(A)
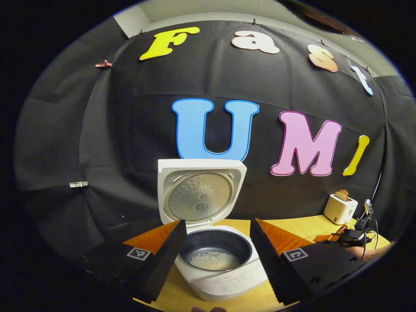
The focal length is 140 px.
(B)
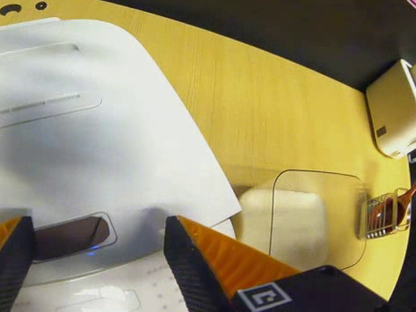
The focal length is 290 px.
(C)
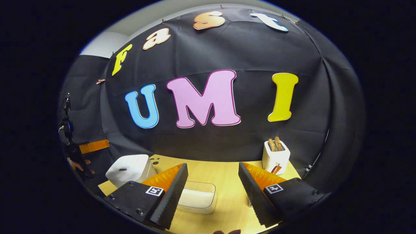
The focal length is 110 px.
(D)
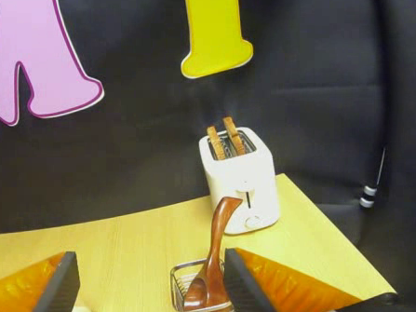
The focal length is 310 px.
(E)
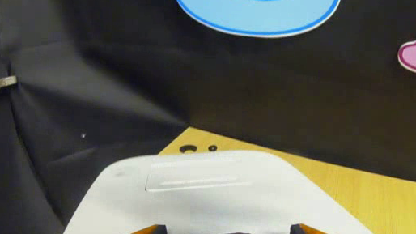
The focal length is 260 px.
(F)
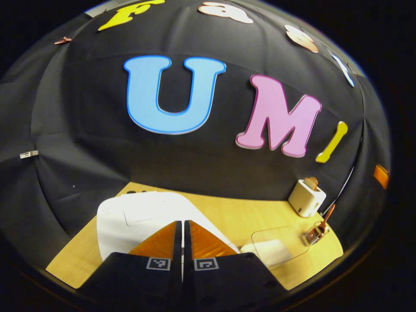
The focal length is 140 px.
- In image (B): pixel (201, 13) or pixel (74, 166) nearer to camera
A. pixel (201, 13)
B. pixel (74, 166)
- B. pixel (74, 166)
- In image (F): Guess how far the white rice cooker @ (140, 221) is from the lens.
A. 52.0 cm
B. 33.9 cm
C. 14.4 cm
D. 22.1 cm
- D. 22.1 cm
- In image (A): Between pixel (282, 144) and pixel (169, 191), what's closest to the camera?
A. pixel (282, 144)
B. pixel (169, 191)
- B. pixel (169, 191)
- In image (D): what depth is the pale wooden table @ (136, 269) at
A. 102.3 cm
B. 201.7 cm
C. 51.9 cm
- C. 51.9 cm
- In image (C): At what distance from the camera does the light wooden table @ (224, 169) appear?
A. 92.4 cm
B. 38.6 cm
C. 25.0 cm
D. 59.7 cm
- D. 59.7 cm
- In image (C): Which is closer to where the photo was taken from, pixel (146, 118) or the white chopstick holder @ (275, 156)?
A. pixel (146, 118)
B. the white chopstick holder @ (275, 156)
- B. the white chopstick holder @ (275, 156)
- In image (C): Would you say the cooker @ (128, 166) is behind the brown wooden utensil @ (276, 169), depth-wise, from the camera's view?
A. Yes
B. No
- A. Yes
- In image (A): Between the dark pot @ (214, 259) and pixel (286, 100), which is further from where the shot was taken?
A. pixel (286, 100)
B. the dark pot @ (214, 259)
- A. pixel (286, 100)
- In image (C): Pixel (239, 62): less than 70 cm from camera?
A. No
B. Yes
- B. Yes
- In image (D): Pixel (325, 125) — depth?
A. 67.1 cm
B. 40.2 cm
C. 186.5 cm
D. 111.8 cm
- A. 67.1 cm
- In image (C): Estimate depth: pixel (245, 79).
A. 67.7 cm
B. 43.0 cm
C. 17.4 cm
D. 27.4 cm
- B. 43.0 cm
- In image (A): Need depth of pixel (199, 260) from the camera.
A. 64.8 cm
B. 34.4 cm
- B. 34.4 cm
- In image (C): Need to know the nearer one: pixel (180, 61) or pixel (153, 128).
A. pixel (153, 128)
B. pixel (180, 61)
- B. pixel (180, 61)
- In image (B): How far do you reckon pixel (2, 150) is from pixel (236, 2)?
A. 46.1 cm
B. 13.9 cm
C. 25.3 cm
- A. 46.1 cm
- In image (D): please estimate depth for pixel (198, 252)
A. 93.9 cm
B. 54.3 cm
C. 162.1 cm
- B. 54.3 cm
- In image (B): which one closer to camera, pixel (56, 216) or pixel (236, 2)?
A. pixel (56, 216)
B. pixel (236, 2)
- A. pixel (56, 216)
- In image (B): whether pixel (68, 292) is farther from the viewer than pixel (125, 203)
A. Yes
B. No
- B. No
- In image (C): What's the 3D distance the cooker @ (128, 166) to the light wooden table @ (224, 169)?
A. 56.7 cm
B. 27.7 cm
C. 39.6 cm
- A. 56.7 cm
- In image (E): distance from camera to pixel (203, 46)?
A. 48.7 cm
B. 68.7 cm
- A. 48.7 cm
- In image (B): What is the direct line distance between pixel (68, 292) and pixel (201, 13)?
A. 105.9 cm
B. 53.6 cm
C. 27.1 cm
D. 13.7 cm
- B. 53.6 cm
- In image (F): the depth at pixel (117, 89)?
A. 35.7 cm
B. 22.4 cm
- A. 35.7 cm
